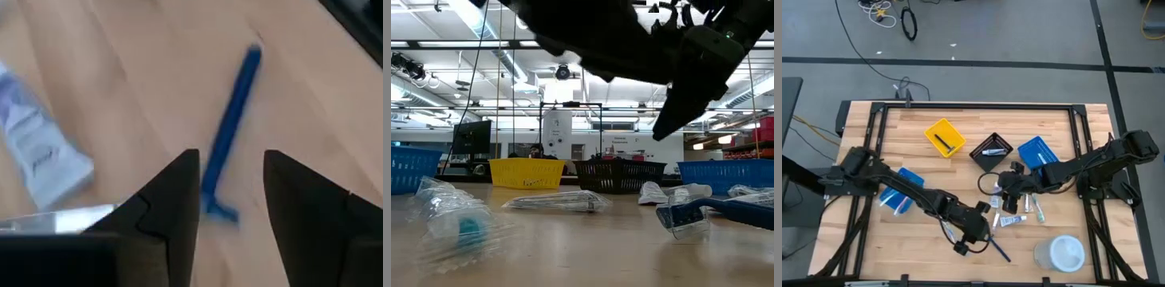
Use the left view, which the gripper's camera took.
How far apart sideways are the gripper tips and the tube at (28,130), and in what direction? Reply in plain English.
The left/right gap between the gripper fingers and the tube at (28,130) measures 4.2 inches to the left.
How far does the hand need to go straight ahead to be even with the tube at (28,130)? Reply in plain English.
Only counting the approach direction, the tube at (28,130) is forward of the fingertip plane by 3.3 inches.
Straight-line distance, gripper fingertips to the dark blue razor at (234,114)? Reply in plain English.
Distance from the fingertips to the dark blue razor at (234,114): 4.0 inches.
